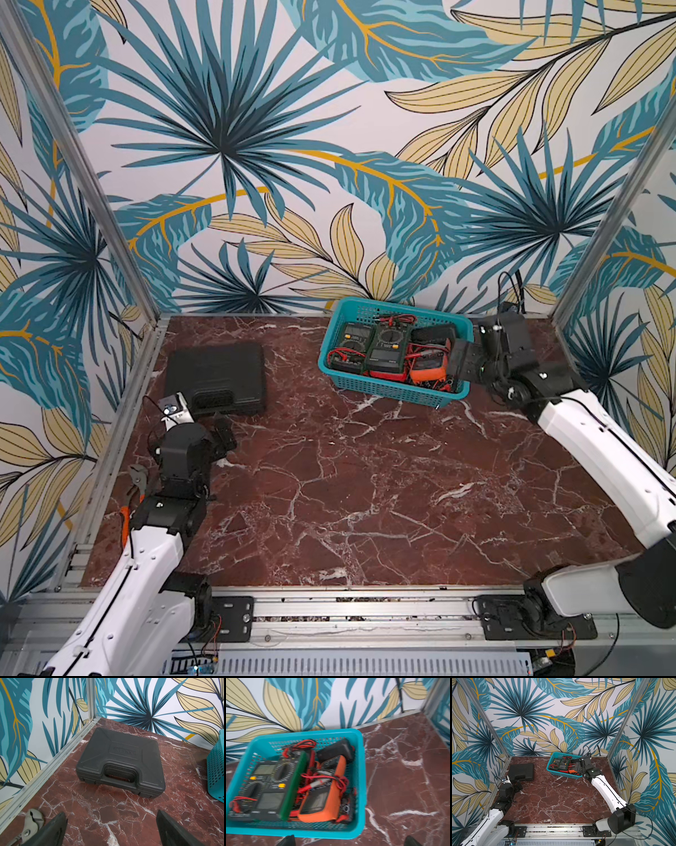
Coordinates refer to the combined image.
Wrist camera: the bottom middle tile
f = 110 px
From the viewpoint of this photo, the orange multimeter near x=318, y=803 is 223 millimeters away.
